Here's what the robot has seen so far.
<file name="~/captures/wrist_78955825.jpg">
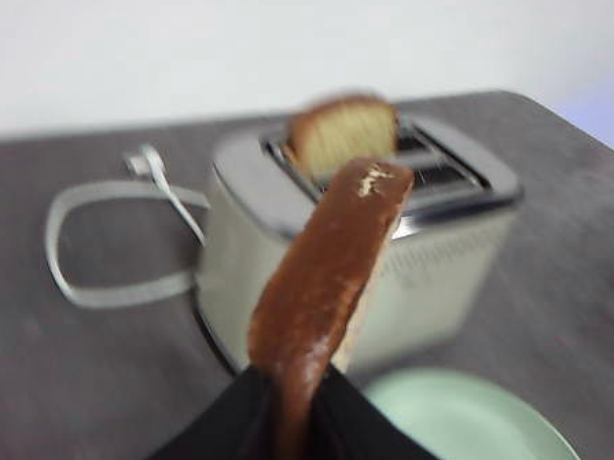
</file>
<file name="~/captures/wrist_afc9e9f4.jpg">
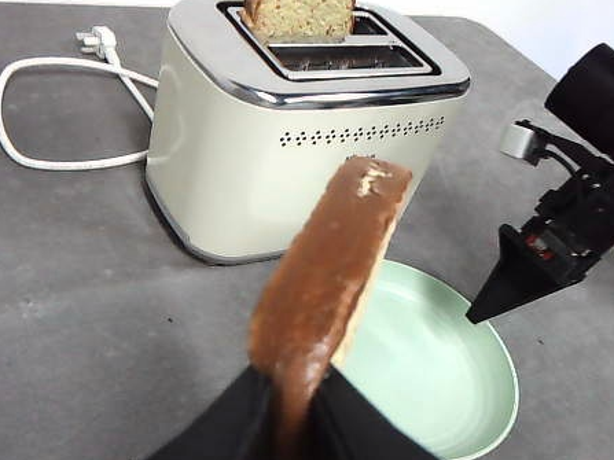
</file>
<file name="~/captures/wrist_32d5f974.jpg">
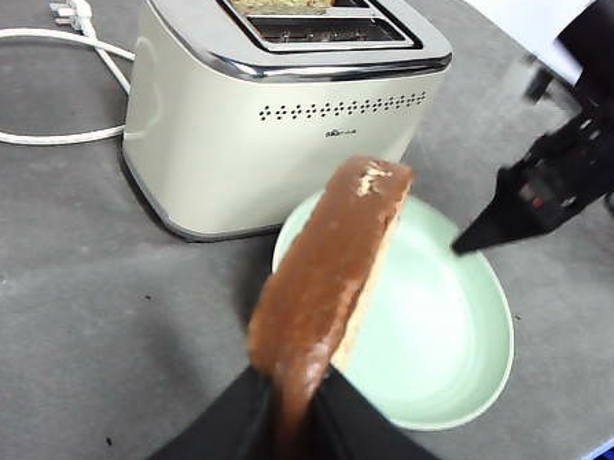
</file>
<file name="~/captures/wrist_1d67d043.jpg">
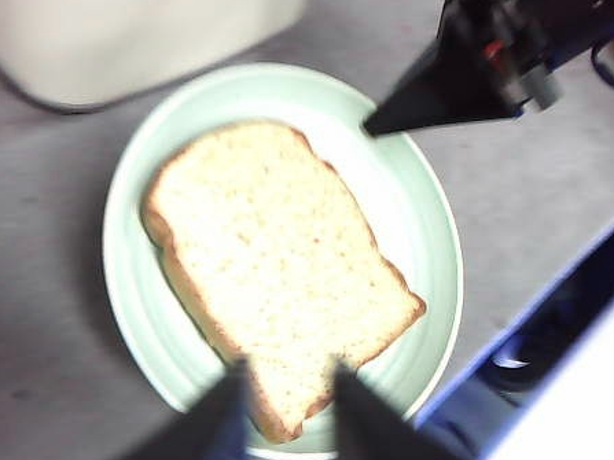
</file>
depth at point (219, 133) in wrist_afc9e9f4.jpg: 44.4 centimeters
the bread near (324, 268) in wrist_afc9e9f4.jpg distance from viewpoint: 12.0 centimeters
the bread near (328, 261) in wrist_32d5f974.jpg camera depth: 12.0 centimeters
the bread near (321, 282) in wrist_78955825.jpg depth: 11.6 centimeters
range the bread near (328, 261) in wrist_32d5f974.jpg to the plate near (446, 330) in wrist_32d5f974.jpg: 41.8 centimeters
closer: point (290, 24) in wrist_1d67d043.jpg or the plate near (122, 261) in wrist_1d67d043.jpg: The plate near (122, 261) in wrist_1d67d043.jpg
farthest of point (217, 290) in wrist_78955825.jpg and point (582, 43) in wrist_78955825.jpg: Point (582, 43) in wrist_78955825.jpg
